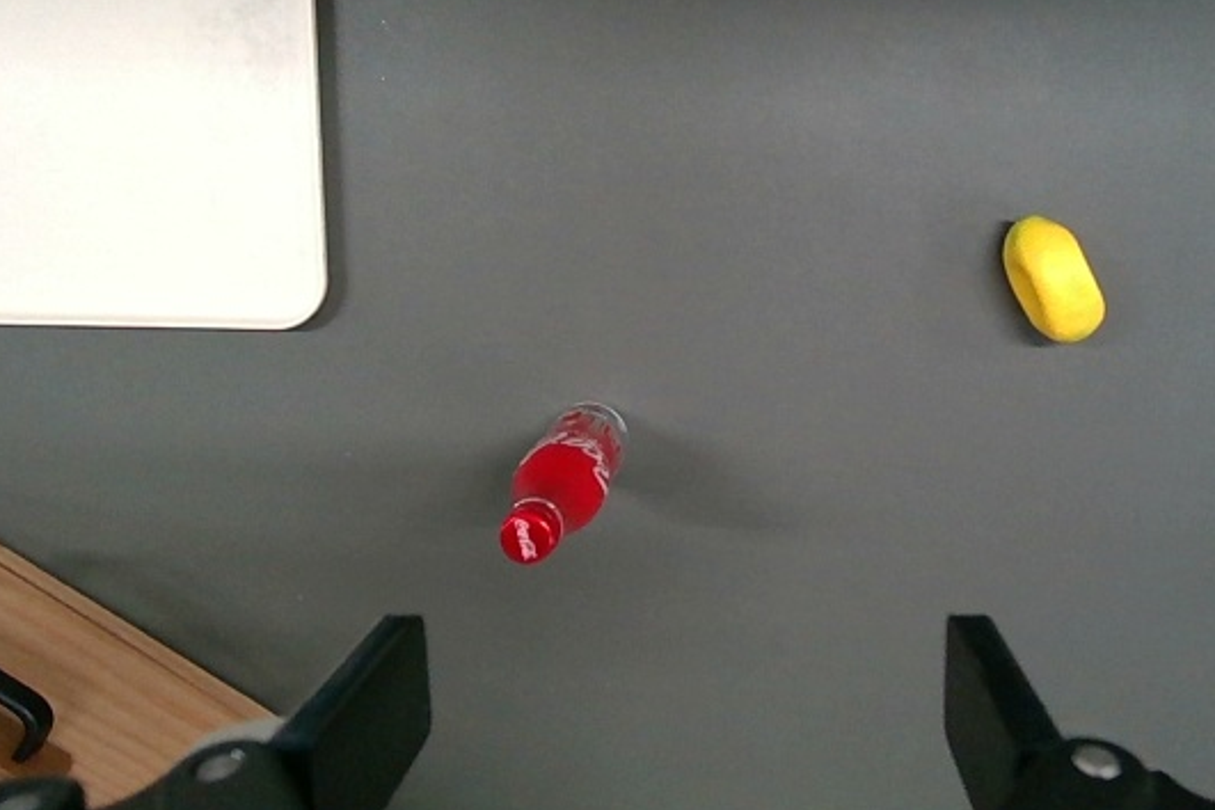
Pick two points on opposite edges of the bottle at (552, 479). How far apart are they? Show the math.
Physical span: about 5.0 cm
Edges: (520, 463), (600, 503)
Span in the image = sqrt((600 - 520)^2 + (503 - 463)^2) = 89 px
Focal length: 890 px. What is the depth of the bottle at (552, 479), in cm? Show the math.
Depth = focal length * physical span / span in the image = 890 * 5.0 / 89 = 50.0 cm
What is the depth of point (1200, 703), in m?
0.642
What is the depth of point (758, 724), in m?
0.644
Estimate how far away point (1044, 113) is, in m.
0.583
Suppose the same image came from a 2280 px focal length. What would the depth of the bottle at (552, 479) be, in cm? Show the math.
Depth = focal length * physical span / span in the image = 2280 * 5.0 / 89 = 128.1 cm
